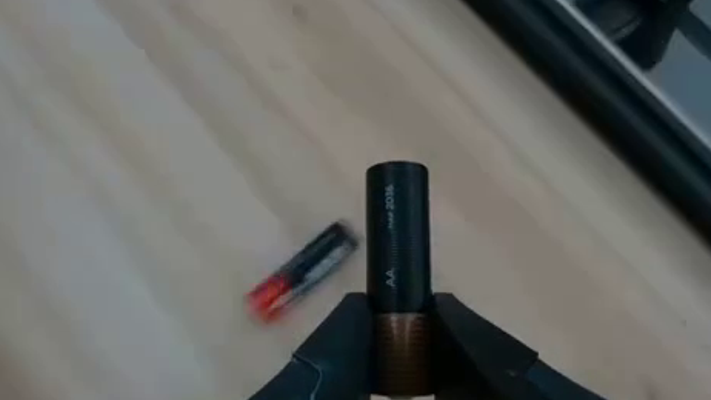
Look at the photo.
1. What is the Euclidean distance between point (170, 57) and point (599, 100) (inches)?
around 7.5 inches
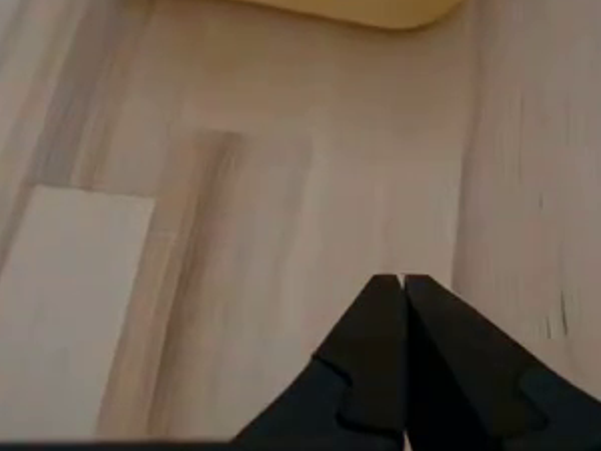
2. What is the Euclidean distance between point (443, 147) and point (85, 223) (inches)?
around 4.5 inches
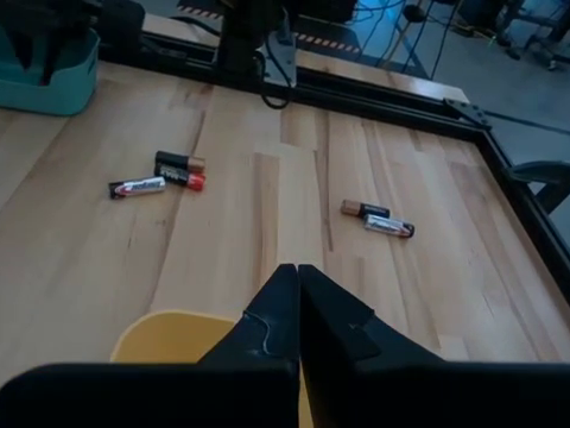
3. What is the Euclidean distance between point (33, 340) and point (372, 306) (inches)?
around 10.0 inches
